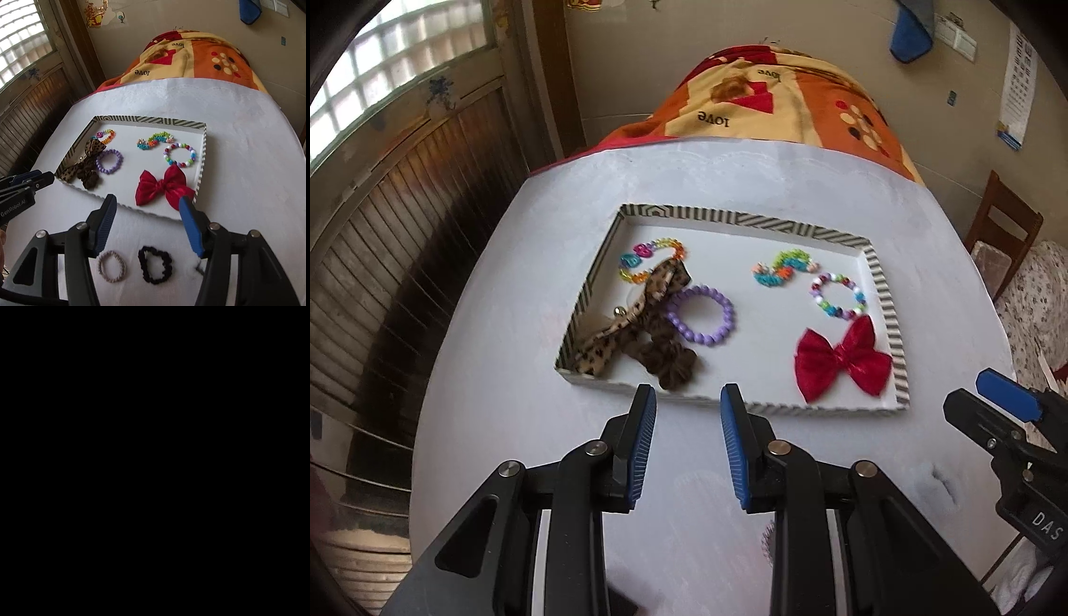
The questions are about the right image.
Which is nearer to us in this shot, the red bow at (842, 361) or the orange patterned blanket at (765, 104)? The red bow.
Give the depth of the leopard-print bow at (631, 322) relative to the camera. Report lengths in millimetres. ~270 millimetres.
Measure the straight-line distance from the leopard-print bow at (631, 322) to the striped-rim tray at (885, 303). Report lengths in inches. ~11.0 inches.
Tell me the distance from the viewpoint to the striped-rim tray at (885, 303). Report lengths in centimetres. ~28.0 centimetres.
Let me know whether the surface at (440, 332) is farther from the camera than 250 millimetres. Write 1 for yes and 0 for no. 1
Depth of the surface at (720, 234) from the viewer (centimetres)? ~36.0 centimetres.
